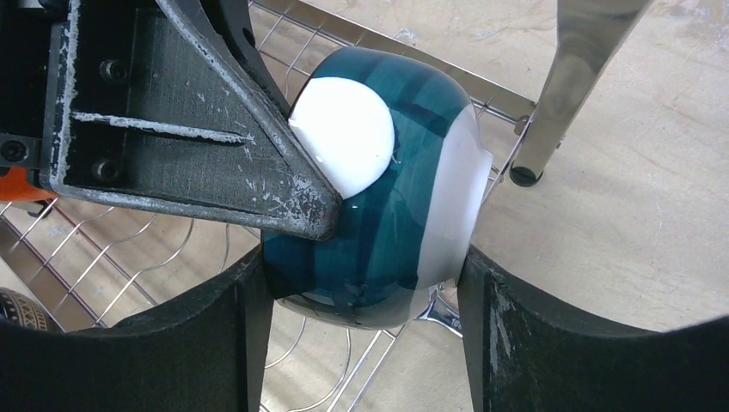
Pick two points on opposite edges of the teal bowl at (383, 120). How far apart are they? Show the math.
Physical size ≈ 9.0 cm
Edges: (346, 326), (410, 59)
Size in pixels = √((410 − 346)² + (326 − 59)²) = 275 px
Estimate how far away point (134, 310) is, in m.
0.32
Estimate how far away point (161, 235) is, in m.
0.34
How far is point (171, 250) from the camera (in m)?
0.33
